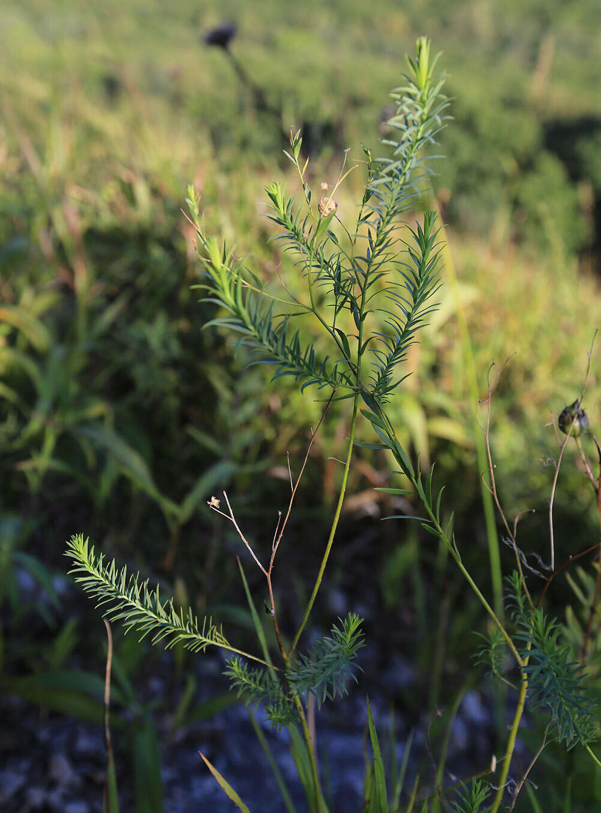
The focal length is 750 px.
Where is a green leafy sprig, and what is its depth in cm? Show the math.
Location: (329, 662)
Endpoints: (302, 695), (362, 620)
Span in the image = sqrt((362 - 302)**2 + (695 - 620)**2) = 96 px
Physical span ~ 3.7 cm
Depth = focal length * physical span / span in the image = 750 * 3.7 / 96 = 28.9 cm
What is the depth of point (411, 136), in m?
0.256
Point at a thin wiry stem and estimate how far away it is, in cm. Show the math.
Location: (490, 473)
Endpoints: (488, 368), (532, 607)
Span in the image = sqrt((532 - 488)**2 + (607 - 368)**2) = 243 px
Physical span ~ 10.8 cm
Depth = focal length * physical span / span in the image = 750 * 10.8 / 243 = 33.3 cm
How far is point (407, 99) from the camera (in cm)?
24.7
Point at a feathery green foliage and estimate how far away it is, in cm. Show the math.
Location: (138, 602)
Endpoints: (65, 555), (231, 649)
Span in the image = sqrt((231 - 65)**2 + (649 - 555)**2) = 191 px
Physical span ~ 7.4 cm
Depth = focal length * physical span / span in the image = 750 * 7.4 / 191 = 29.1 cm
